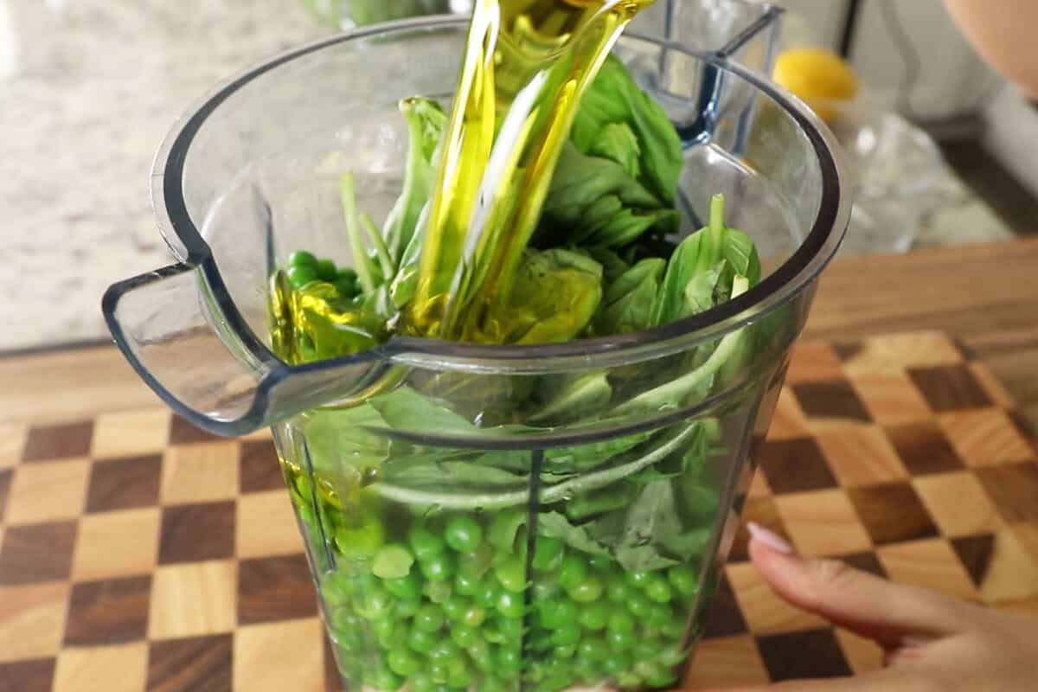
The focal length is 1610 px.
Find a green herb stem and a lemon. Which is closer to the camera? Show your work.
Green herb stem: pixel (522, 495), depth ≈ 49.6 cm
Lemon: pixel (816, 79), depth ≈ 96.6 cm
Compare the depths: 49.6 < 96.6
Closer: green herb stem
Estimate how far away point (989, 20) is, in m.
0.689
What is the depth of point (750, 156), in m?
0.560
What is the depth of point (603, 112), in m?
0.542
